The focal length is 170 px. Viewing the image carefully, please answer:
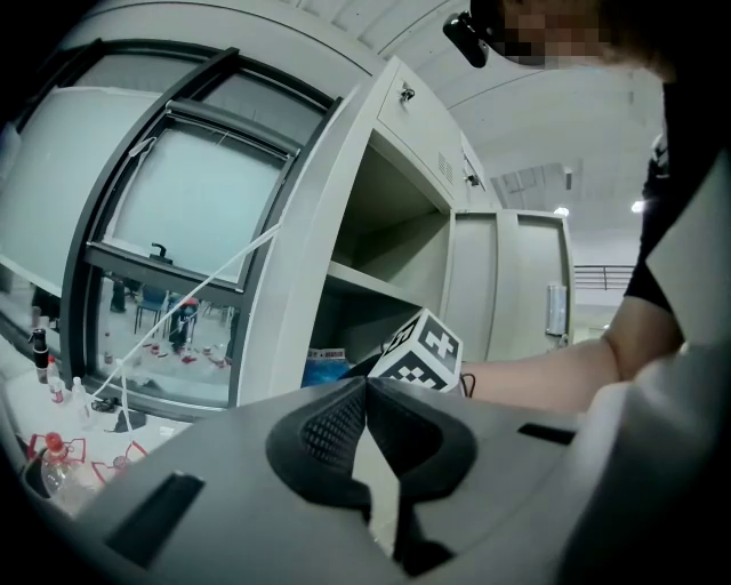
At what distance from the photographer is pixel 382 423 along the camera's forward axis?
89 mm

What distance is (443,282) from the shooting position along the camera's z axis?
343 mm

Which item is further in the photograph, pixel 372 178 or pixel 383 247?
pixel 383 247

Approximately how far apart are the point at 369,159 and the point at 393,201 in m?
0.142

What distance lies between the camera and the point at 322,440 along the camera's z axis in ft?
0.209

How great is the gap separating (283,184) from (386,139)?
767 mm

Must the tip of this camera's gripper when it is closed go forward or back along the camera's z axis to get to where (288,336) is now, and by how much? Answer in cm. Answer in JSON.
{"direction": "forward", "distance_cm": 3.9}

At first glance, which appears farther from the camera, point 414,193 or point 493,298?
point 414,193

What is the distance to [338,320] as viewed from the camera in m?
0.642

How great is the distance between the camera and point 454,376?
0.459ft

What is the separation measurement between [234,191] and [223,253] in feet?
1.057

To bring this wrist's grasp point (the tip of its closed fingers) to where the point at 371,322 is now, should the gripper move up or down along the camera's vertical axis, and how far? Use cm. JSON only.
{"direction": "down", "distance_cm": 3.5}

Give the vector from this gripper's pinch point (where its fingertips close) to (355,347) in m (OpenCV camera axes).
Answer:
(-0.039, 0.120, 0.413)

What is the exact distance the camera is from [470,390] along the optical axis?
16.7 centimetres

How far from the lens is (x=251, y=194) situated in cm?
71.4

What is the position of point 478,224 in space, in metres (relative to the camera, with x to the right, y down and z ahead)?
(0.243, -0.148, 0.321)

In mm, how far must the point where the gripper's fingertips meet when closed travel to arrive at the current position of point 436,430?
59

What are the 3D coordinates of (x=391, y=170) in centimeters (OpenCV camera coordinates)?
(4.8, -22.8, 28.2)

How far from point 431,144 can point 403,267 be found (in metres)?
0.311

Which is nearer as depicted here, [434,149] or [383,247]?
[434,149]

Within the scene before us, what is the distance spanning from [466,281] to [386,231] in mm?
324

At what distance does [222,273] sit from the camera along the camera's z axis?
25.36 inches

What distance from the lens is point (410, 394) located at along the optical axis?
7.9cm

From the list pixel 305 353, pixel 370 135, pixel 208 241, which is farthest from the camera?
pixel 208 241

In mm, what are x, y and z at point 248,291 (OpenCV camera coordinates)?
(-521, -3, 682)

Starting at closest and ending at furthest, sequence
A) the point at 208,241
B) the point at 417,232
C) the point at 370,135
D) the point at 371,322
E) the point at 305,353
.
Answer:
the point at 305,353 < the point at 370,135 < the point at 417,232 < the point at 371,322 < the point at 208,241
